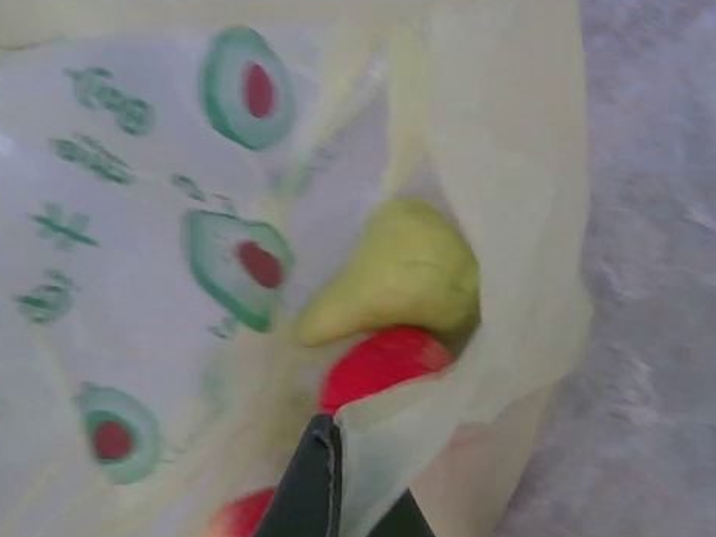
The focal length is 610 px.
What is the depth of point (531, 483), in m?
0.244
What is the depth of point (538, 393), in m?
0.254
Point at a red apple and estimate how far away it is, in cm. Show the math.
Pixel: (385, 363)
Opposite edges: (322, 386), (435, 340)
Apparent span = √((435 - 322)² + (386 - 340)²) = 122 px
Actual span ≈ 5.3 cm
Depth = focal length × actual span / apparent span = 610 × 5.3 / 122 = 26.5 cm
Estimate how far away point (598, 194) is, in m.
0.283
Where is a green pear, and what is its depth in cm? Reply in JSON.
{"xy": [408, 271], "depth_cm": 26.6}
